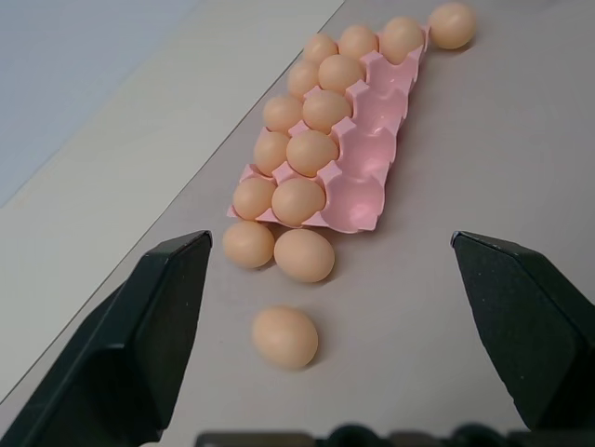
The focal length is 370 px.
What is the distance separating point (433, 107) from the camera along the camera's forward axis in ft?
1.04

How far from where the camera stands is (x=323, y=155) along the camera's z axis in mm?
292

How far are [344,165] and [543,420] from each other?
24.1 centimetres

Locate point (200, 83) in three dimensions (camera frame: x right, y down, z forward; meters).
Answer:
(-0.141, -0.205, 0.529)

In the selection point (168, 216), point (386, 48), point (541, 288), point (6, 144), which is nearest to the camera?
point (541, 288)

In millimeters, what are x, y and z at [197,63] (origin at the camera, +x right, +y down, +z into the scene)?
(-156, -251, 568)

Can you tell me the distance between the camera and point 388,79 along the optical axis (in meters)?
0.33

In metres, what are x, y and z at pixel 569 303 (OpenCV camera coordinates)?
(0.048, 0.014, 0.064)

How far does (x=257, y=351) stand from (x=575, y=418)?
8.91 inches

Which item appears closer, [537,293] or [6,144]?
[537,293]

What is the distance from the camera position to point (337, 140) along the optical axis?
0.983 ft

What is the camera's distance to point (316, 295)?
0.27 meters

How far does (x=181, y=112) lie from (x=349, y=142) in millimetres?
303

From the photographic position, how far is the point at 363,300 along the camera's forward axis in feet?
0.82

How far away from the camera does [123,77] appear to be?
668mm

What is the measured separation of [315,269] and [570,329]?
0.20m

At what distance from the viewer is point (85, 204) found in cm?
48.7

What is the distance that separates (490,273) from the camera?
0.09 m

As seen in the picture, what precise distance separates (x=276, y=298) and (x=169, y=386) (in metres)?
0.21

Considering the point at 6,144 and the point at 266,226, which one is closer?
the point at 266,226

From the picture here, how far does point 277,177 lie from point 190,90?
305 millimetres

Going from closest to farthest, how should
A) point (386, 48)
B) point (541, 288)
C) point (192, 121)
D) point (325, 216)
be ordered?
point (541, 288), point (325, 216), point (386, 48), point (192, 121)

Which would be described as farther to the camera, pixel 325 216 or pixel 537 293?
pixel 325 216
